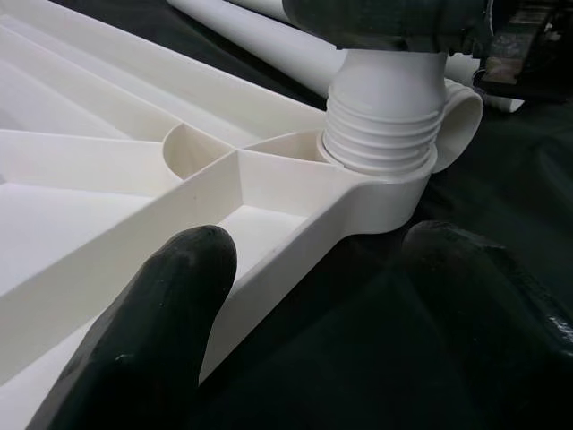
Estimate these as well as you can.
the point at [448, 194] distance to camera (inches):
7.7
camera range to the point at [166, 144] (inches):
6.3
greater camera distance (the point at [226, 175], the point at [465, 376]):
point at [226, 175]
lens-to-point at [366, 12] distance (inches):
4.2
the point at [473, 242] or the point at [277, 249] farther away:
point at [277, 249]
est. distance the point at [226, 175] to the point at [473, 242] (inches):
4.4
